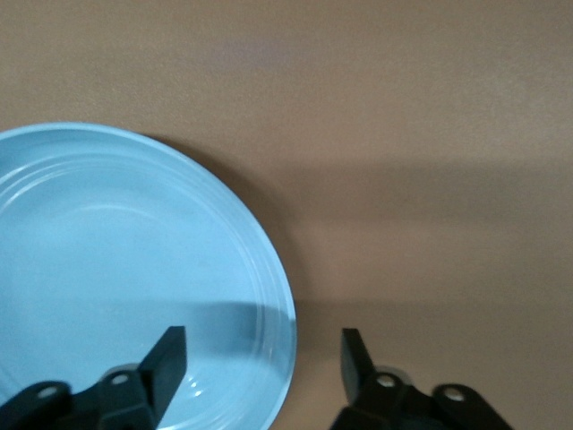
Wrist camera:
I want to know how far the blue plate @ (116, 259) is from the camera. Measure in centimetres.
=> 17.8 centimeters
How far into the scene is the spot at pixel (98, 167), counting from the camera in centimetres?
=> 16.6 centimeters
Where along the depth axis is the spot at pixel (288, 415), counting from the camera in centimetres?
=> 20.1 centimeters
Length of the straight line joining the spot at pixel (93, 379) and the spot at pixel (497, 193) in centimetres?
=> 23.7 centimeters
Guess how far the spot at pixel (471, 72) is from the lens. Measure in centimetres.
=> 16.1 centimeters
